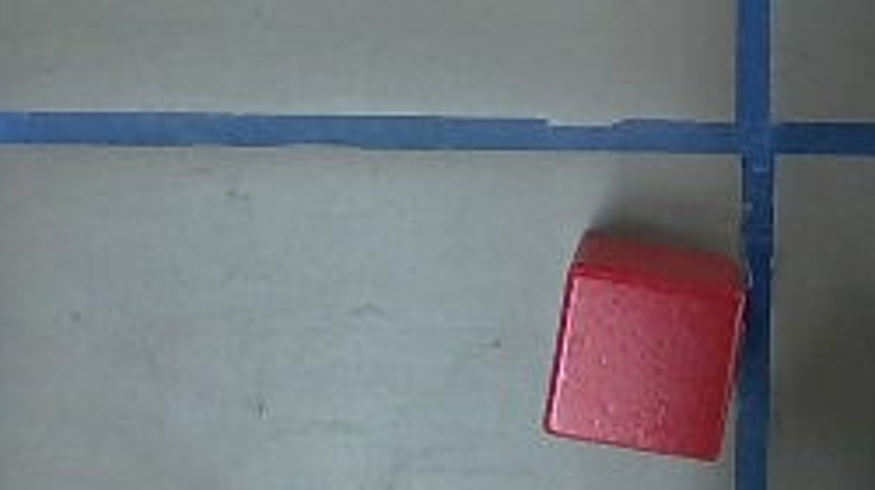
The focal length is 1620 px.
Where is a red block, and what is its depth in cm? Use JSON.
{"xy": [656, 313], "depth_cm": 44.5}
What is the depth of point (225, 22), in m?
0.49
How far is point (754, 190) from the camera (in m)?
0.49
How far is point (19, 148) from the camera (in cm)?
49.5
